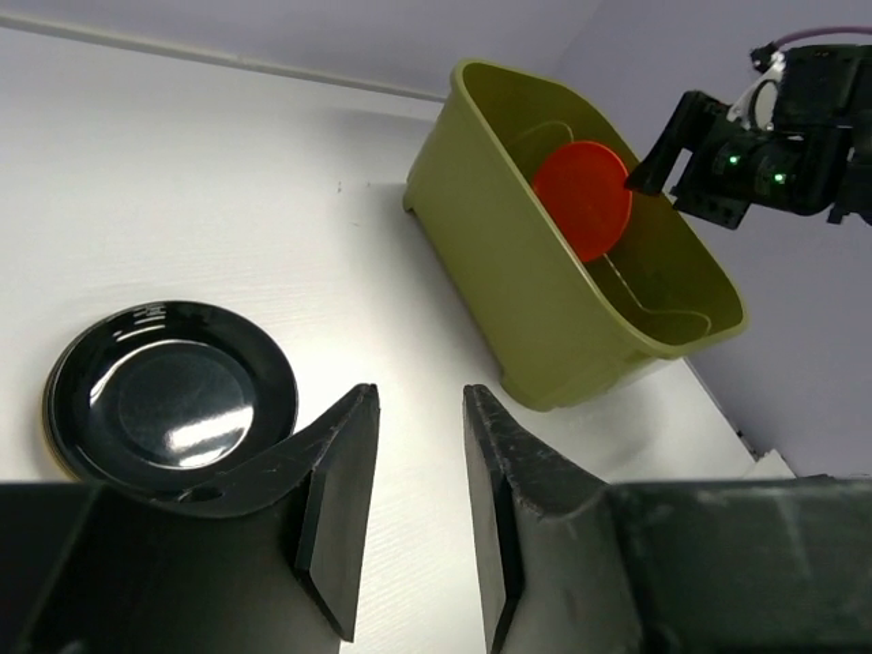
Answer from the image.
[INFO] the black plate @ (170, 391) lateral position vs fingertips: left by 18 centimetres
